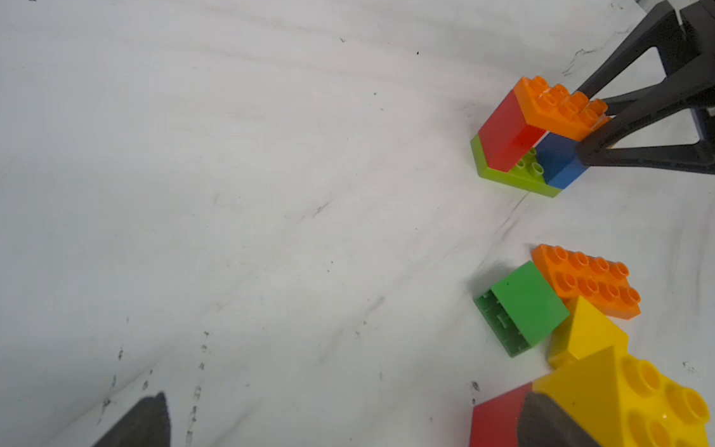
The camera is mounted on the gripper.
Query: For this image, determine the depth of the point at 646,405.
Options: 2 in | 5 in | 3 in
Result: 5 in
Query: If you measured from the camera, would the point at 585,51 or the point at 257,43 be closer?
Options: the point at 257,43 | the point at 585,51
Result: the point at 257,43
Query: What's the z-distance of the point at 690,274 from the camera?
Options: 7 in | 13 in | 21 in
Result: 13 in
Query: Find the depth of the point at 347,124.
Options: 22 in | 10 in
Result: 10 in
Query: Give an estimate of the distance between the point at 182,342 and the point at 347,124.
Options: 6 in | 4 in | 2 in | 1 in
Result: 6 in
Query: Please report the distance between the lens and the point at 615,16.
Options: 24 in | 16 in
Result: 24 in
